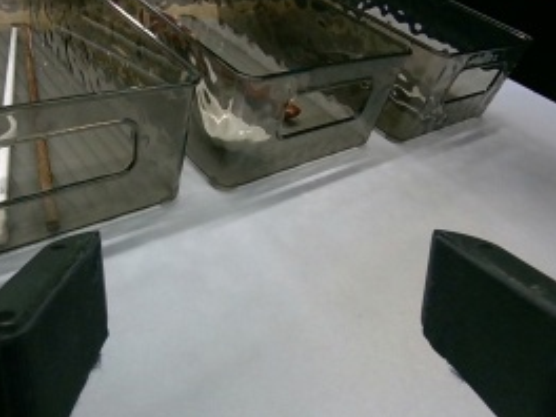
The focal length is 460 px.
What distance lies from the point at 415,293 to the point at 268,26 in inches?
11.52

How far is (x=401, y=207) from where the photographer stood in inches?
12.61

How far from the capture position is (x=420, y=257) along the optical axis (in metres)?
0.284

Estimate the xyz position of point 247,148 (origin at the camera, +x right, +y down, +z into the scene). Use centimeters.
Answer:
(-1.8, -3.5, 26.9)

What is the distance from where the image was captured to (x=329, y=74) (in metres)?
0.275

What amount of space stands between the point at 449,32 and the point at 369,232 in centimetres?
29.4

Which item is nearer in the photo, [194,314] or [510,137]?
[194,314]

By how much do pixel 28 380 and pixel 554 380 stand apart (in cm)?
7.7

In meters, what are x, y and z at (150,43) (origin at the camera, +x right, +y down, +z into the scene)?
(-0.070, -0.091, 0.248)

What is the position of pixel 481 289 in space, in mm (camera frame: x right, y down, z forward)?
(36, 15, 85)

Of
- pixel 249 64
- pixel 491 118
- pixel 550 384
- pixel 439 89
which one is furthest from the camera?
pixel 491 118

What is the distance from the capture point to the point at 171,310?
8.14 inches

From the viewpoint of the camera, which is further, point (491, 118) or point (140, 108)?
point (491, 118)

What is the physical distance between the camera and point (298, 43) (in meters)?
0.412

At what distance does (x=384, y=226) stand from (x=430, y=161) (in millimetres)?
110

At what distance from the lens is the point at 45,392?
63mm

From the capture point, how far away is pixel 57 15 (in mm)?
330

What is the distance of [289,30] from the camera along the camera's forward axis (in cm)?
41.7

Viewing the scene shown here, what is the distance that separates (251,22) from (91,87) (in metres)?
0.195

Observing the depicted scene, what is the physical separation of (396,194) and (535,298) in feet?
0.853

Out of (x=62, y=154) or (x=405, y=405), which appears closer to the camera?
(x=405, y=405)

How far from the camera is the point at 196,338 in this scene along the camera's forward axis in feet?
0.655

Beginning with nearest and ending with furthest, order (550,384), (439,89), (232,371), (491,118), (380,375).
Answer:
1. (550,384)
2. (232,371)
3. (380,375)
4. (439,89)
5. (491,118)
